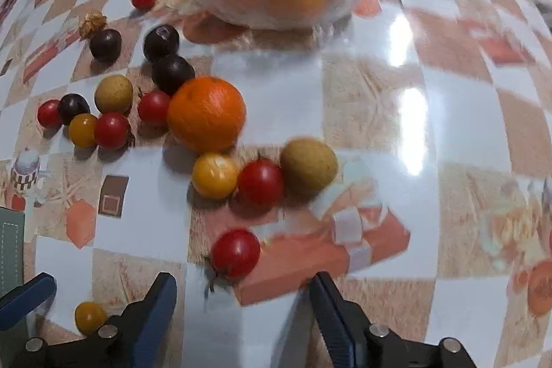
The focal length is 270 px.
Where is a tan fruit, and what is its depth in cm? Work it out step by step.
Location: (308, 162)
Edge pixels: (300, 137), (318, 191)
Size in the image = sqrt((318 - 300)^2 + (191 - 137)^2) = 57 px
Physical size ≈ 2.5 cm
Depth = focal length * physical size / size in the image = 270 * 2.5 / 57 = 11.8 cm
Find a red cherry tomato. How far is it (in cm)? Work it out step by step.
Location: (260, 182)
Edge pixels: (260, 158), (260, 206)
Size in the image = 206 - 158 = 48 px
Physical size ≈ 2.2 cm
Depth = focal length * physical size / size in the image = 270 * 2.2 / 48 = 12.4 cm
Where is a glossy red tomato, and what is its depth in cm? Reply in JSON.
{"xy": [48, 117], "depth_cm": 15.7}
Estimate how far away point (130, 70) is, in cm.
16.4
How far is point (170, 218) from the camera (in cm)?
14.3
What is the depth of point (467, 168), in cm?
11.3
